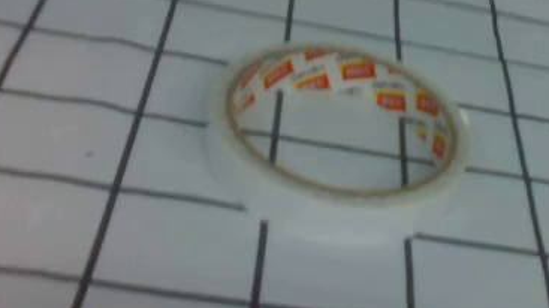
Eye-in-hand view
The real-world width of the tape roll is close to 0.09 m.
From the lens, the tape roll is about 0.28 m away.
